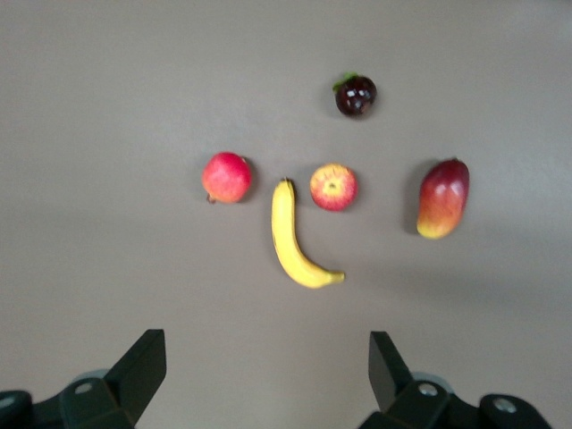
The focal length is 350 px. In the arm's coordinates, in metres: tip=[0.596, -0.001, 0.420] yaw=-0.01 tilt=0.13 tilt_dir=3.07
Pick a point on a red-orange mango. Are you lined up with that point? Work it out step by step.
Red-orange mango: at (443, 197)
Going straight down, the gripper lands at: (316, 234)
Offset right in the picture ≈ 0.186 m
Offset up in the picture ≈ 0.061 m
Picture right, in the arm's axes = (cos(yaw), sin(yaw)) = (cos(-0.01), sin(-0.01)) = (1.000, -0.010)
Picture up, in the arm's axes = (-sin(yaw), cos(yaw)) = (0.010, 1.000)
Move = offset right × picture right + offset up × picture up = 0.186 × (1.000, -0.010) + 0.061 × (0.010, 1.000) = (0.187, 0.059) m
Goal = tip + move = (0.596, -0.001) + (0.187, 0.059) = (0.783, 0.058) m
Distance to move = √(0.187² + 0.059²) = 0.196 m
Lined up (within 0.02 m)? 0.196 ≥ 0.02, so no
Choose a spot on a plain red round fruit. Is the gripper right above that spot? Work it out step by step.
Plain red round fruit: at (227, 176)
Going straight down, the gripper lands at: (316, 234)
Offset right in the picture ≈ -0.129 m
Offset up in the picture ≈ 0.098 m
Picture right, in the arm's axes = (cos(yaw), sin(yaw)) = (cos(-0.01), sin(-0.01)) = (1.000, -0.010)
Picture up, in the arm's axes = (-sin(yaw), cos(yaw)) = (0.010, 1.000)
Move = offset right × picture right + offset up × picture up = -0.129 × (1.000, -0.010) + 0.098 × (0.010, 1.000) = (-0.128, 0.099) m
Goal = tip + move = (0.596, -0.001) + (-0.128, 0.099) = (0.468, 0.098) m
Distance to move = √((-0.128)² + 0.099²) = 0.162 m
Lined up (within 0.02 m)? 0.162 ≥ 0.02, so no
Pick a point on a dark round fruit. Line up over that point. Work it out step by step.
Dark round fruit: at (355, 96)
Going straight down, the gripper lands at: (316, 234)
Offset right in the picture ≈ 0.062 m
Offset up in the picture ≈ 0.210 m
Picture right, in the arm's axes = (cos(yaw), sin(yaw)) = (cos(-0.01), sin(-0.01)) = (1.000, -0.010)
Picture up, in the arm's axes = (-sin(yaw), cos(yaw)) = (0.010, 1.000)
Move = offset right × picture right + offset up × picture up = 0.062 × (1.000, -0.010) + 0.210 × (0.010, 1.000) = (0.064, 0.209) m
Goal = tip + move = (0.596, -0.001) + (0.064, 0.209) = (0.660, 0.208) m
Distance to move = √(0.064² + 0.209²) = 0.219 m
Lined up already (within 0.02 m)? 0.219 ≥ 0.02, so no
